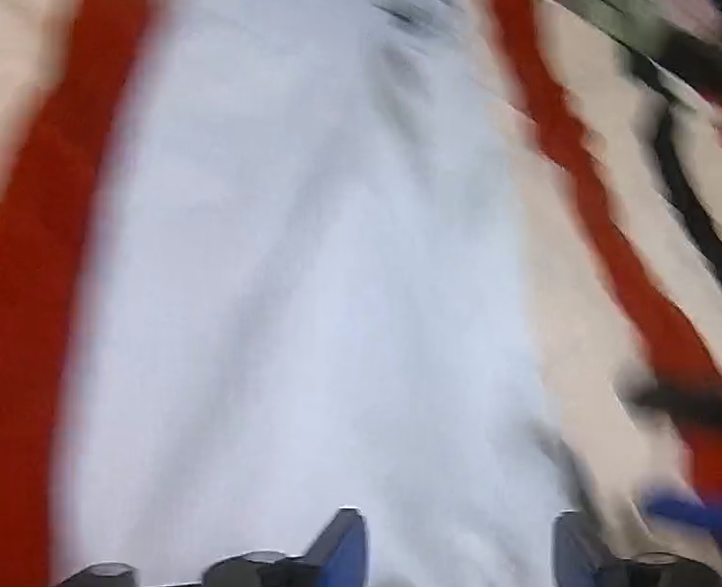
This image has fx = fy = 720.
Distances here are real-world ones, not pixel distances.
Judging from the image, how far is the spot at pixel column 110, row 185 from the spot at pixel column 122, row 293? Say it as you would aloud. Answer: six centimetres
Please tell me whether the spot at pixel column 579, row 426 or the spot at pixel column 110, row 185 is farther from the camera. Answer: the spot at pixel column 579, row 426
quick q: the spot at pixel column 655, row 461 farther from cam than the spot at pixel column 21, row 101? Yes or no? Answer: yes
